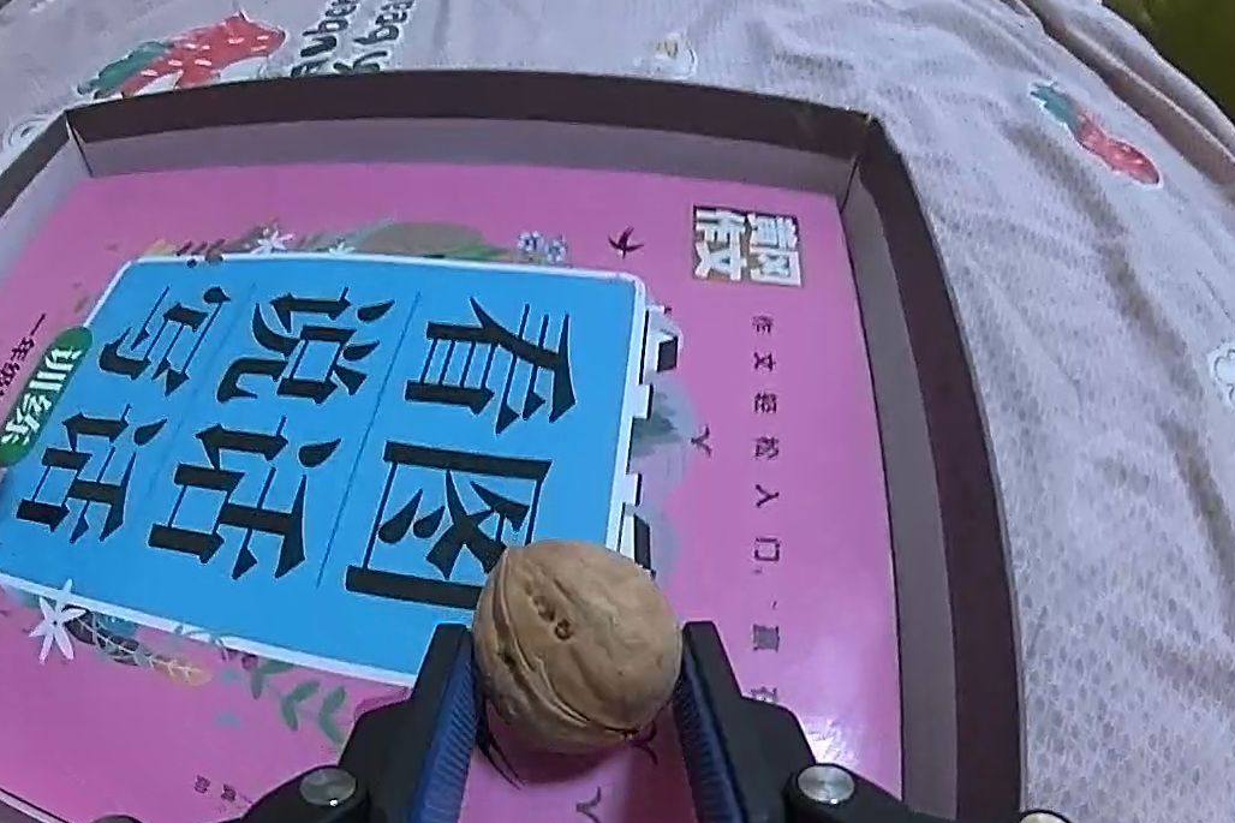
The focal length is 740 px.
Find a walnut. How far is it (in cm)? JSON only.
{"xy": [576, 637], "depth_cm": 10.2}
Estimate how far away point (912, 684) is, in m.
0.126
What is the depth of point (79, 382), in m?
0.175
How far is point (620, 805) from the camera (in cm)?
11.8
